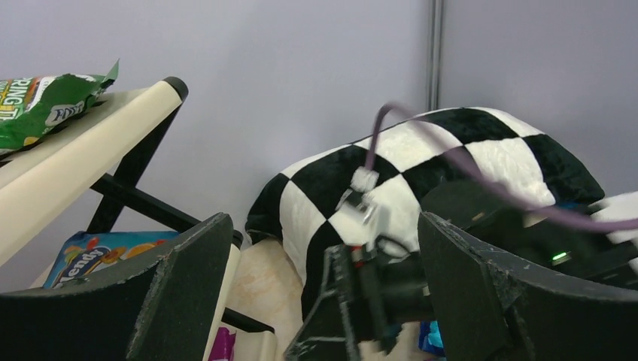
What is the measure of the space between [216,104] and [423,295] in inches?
19.89

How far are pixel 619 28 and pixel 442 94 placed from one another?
0.411m

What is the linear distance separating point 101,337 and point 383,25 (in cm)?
82.9

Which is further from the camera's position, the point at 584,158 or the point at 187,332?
the point at 584,158

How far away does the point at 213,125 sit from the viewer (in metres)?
0.623

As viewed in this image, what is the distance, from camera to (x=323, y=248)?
1.629 feet

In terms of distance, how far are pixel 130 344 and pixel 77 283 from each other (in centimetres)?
1.8

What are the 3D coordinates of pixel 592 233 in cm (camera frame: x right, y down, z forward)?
(20.1, 4.0, 24.1)

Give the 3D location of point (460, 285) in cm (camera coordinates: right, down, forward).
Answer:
(4.4, 3.4, 10.4)

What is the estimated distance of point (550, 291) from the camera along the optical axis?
6.5cm

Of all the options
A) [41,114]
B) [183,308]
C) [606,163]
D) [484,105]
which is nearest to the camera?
[183,308]

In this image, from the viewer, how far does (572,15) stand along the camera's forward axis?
617mm

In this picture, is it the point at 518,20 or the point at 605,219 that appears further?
the point at 518,20

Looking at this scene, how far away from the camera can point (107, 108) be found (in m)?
0.259

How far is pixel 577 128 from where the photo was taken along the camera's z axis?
0.690 m

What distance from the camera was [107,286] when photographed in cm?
6.9

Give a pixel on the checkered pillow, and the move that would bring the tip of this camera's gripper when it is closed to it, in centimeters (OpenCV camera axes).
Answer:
[487,126], offset (33.2, -12.8, 50.6)

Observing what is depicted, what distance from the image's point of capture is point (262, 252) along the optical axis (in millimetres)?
707
